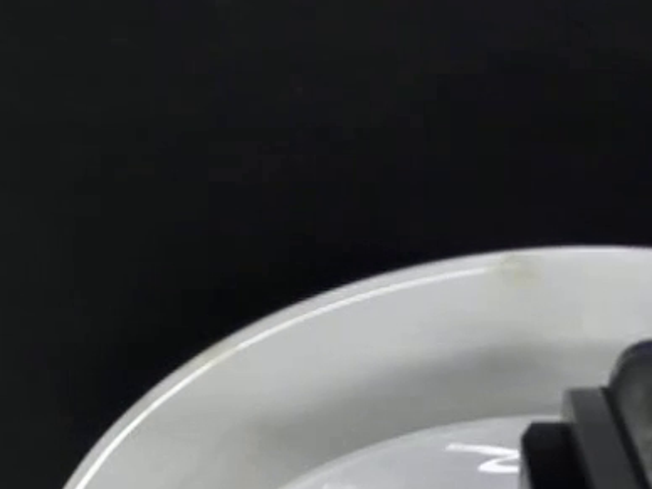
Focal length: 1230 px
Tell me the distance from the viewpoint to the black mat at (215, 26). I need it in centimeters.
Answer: Around 21.9 cm.
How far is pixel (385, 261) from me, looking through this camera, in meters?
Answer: Around 0.230 m.
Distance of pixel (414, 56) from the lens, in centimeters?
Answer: Around 21.3 cm.
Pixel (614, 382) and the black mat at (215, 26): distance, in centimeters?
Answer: Around 9.3 cm.
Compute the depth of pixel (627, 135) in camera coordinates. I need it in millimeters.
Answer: Around 210 mm.
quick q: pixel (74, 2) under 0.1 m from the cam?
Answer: No.
